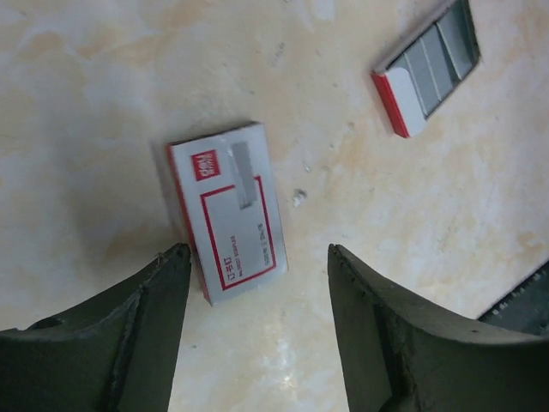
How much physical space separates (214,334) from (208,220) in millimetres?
61

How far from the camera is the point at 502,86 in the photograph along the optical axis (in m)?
0.247

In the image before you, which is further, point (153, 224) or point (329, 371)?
point (329, 371)

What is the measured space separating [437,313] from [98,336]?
0.069 metres

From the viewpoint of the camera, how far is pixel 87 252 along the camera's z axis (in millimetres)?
132

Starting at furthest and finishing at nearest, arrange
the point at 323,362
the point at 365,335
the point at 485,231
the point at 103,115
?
1. the point at 485,231
2. the point at 323,362
3. the point at 103,115
4. the point at 365,335

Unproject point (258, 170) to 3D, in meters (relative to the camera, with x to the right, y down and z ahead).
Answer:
(-0.007, -0.014, 0.149)

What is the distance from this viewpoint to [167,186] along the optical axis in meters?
0.142

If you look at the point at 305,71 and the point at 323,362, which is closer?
the point at 305,71

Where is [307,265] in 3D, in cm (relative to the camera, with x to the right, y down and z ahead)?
(1.7, 3.1, 19.1)

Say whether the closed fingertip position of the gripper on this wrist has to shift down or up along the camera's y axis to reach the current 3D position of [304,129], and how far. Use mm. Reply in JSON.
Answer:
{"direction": "up", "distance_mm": 54}

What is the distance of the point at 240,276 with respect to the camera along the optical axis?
0.510 ft

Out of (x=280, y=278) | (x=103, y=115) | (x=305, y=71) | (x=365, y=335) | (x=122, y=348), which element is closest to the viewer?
(x=122, y=348)

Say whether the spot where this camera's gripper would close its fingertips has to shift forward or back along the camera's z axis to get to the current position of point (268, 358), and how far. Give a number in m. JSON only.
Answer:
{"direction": "forward", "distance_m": 0.043}

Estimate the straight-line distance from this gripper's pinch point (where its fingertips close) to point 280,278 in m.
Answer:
0.040

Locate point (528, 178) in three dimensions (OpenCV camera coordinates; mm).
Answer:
(197, -22, 294)

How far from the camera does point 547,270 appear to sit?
1.150 ft

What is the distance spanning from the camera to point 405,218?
224 mm

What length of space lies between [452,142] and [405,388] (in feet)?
0.637

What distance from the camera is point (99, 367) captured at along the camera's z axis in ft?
0.206

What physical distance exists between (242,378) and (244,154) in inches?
4.53

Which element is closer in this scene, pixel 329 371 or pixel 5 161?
pixel 5 161

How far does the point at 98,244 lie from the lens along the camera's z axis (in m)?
0.133

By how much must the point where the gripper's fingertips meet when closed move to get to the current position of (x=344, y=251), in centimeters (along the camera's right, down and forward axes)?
(3.2, -0.3, -1.2)

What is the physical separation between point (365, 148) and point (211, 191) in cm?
9.2

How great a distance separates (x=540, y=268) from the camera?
0.350 metres

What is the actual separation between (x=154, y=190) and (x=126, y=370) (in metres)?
0.077
